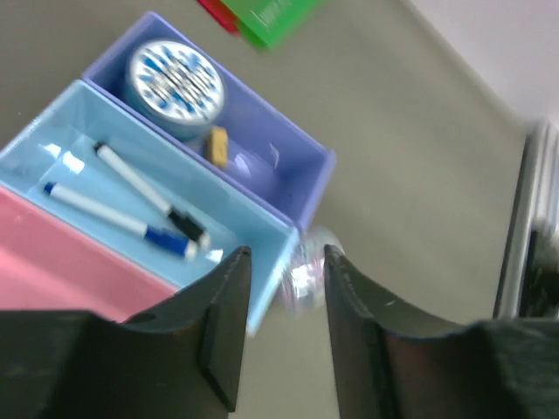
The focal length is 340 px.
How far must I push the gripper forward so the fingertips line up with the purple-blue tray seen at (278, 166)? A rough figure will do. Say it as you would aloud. One hundred fifty-five millimetres.
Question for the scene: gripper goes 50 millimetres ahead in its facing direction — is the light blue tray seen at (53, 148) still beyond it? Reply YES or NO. YES.
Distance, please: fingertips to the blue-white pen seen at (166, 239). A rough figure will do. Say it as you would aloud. One hundred forty-one millimetres.
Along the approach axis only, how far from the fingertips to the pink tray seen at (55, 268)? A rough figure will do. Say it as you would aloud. Thirty-four millimetres.
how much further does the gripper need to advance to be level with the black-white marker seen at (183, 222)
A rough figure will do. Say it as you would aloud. Eighty-three millimetres.
